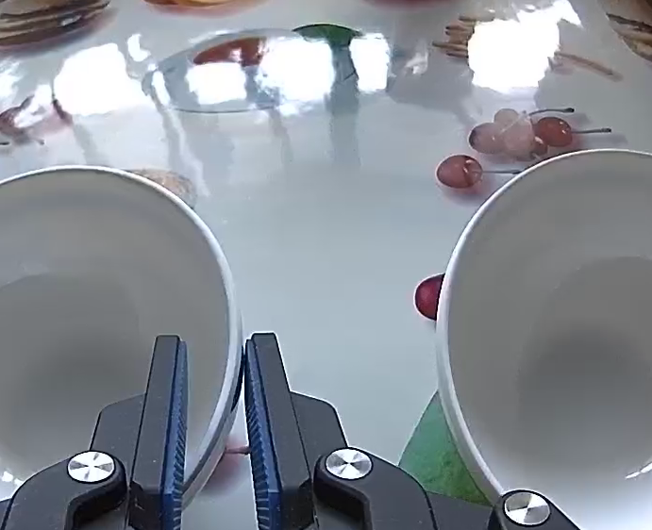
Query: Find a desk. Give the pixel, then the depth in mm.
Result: (303,146), 244 millimeters
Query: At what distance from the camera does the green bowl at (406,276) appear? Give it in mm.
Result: can't see any green bowl
